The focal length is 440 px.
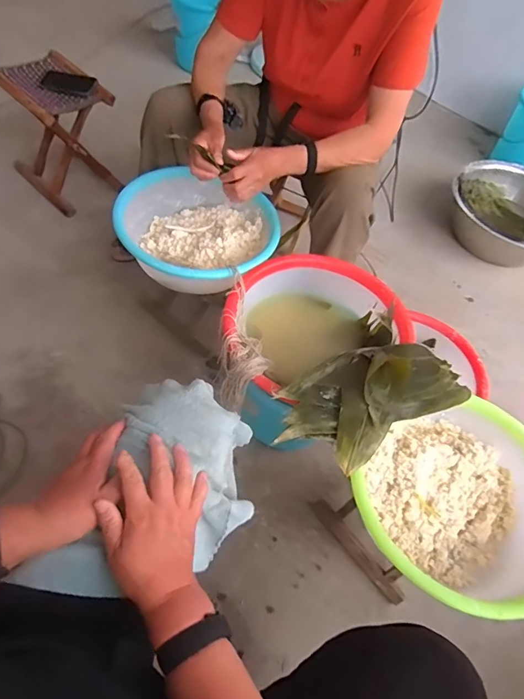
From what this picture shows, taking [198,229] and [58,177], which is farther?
[58,177]

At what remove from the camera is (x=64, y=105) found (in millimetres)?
1392

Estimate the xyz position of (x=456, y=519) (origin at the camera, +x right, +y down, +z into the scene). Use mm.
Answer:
(332, 295, 770)

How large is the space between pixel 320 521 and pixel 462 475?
0.33 metres

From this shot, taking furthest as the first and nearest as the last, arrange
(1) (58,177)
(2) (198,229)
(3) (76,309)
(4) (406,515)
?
1. (1) (58,177)
2. (3) (76,309)
3. (2) (198,229)
4. (4) (406,515)

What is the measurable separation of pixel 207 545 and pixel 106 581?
14.8 cm

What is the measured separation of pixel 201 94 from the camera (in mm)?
1059

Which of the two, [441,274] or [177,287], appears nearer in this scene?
[177,287]

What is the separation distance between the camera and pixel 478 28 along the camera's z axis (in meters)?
2.00

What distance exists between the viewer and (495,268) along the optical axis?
5.319 ft

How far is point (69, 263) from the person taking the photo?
1.40 metres

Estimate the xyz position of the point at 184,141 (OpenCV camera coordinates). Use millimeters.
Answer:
(-205, -535, 1147)

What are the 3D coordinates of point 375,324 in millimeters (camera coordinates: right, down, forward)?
(244, -52, 980)

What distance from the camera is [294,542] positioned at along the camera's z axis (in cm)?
95.9

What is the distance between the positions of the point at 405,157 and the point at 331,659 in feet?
7.61

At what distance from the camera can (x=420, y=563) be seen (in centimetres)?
73.3

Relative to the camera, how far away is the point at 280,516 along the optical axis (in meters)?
1.00

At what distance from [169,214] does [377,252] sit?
739 mm

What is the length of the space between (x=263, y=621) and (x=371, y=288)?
0.73 meters

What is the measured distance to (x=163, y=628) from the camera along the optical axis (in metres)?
0.39

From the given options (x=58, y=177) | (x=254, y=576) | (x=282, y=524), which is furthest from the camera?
(x=58, y=177)

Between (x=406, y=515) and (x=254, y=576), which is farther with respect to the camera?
(x=254, y=576)

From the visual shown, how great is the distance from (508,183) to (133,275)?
147.1cm
